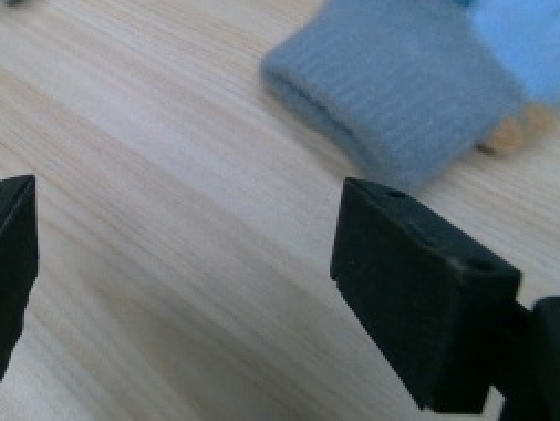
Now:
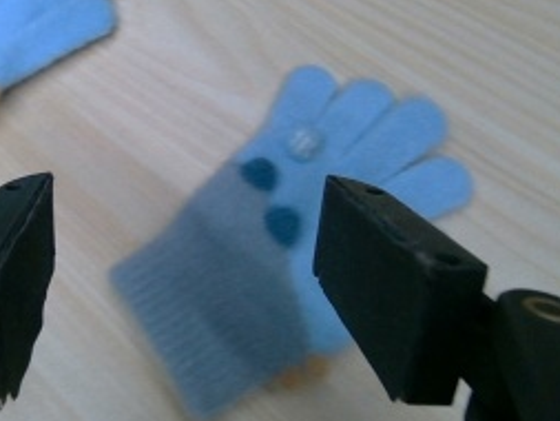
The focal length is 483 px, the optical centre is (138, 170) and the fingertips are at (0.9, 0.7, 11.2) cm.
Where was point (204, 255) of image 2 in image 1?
[372, 24]
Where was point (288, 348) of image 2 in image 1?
[498, 101]
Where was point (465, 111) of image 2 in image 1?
out of view
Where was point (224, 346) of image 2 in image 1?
[419, 105]
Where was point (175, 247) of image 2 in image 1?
[338, 20]
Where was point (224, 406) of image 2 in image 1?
[444, 164]
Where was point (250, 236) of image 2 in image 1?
[418, 3]
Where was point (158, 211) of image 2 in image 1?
[295, 19]
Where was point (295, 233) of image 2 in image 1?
out of view
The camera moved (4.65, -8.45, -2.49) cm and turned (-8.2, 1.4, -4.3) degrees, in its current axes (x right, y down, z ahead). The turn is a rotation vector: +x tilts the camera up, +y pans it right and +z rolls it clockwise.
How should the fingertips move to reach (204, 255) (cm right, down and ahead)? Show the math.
Same point in image 1: (372, 24)
Lens distortion: small
Without the rotation = (372, 24) rotated by (8.2, -1.4, 4.3) degrees = (383, -34)
Shift in y = -34 - 255 = -289 px
Pixels from centre = -34 - 170 = -204 px
Depth = (focal length * move down - pixels from centre * move ahead) / shift = (483 * (-8.45) - (-204) * (-2.49)) / (-289) = (-4081.35 - 507.96) / (-289) = -4589.31 / (-289) = 15.9 cm
Right of the camera = (x - centre x) * depth / focal length = (204 - 138) * 15.9 / 483 = 2.2 cm
Down from the camera = (y - centre y) * depth / focal length = (255 - 170) * 15.9 / 483 = 2.8 cm
From the fingertips = (right, down, depth) - fingertips = (2.2, 2.8, 15.9) - (0.9, 0.7, 11.2) = (1.3, 2.1, 4.7) cm
Between the fingers? no
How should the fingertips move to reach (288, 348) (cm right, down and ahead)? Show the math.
Same point in image 1: (498, 101)
Lens distortion: small
Without the rotation = (498, 101) rotated by (8.2, -1.4, 4.3) degrees = (496, 58)
Shift in y = 58 - 348 = -290 px
Pixels from centre = 58 - 170 = -112 px
Depth = (focal length * move down - pixels from centre * move ahead) / shift = (483 * (-8.45) - (-112) * (-2.49)) / (-290) = (-4081.35 - 278.88) / (-290) = -4360.23 / (-290) = 15.0 cm
Right of the camera = (x - centre x) * depth / focal length = (288 - 138) * 15.0 / 483 = 4.7 cm
Down from the camera = (y - centre y) * depth / focal length = (348 - 170) * 15.0 / 483 = 5.5 cm
From the fingertips = (right, down, depth) - fingertips = (4.7, 5.5, 15.0) - (0.9, 0.7, 11.2) = (3.8, 4.8, 3.8) cm
Between the fingers? no
